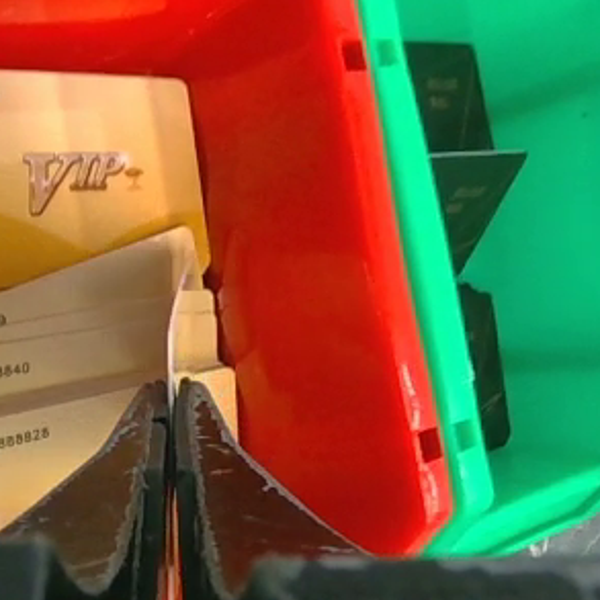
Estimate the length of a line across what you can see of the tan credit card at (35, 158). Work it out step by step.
Physical size ≈ 5.0 cm
Opposite edges: (25, 73), (49, 272)
Size in pixels = √((49 − 25)² + (272 − 73)²) = 200 px
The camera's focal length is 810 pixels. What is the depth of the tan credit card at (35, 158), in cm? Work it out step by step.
Distance = focal length × physical size ÷ size in pixels = 810 × 5.0 ÷ 200 = 20.2 cm
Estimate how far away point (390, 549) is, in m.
0.186
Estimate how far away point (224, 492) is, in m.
0.093
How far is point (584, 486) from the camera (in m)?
0.256
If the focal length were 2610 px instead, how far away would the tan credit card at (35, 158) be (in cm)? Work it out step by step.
Distance = focal length × physical size ÷ size in pixels = 2610 × 5.0 ÷ 200 = 65.2 cm
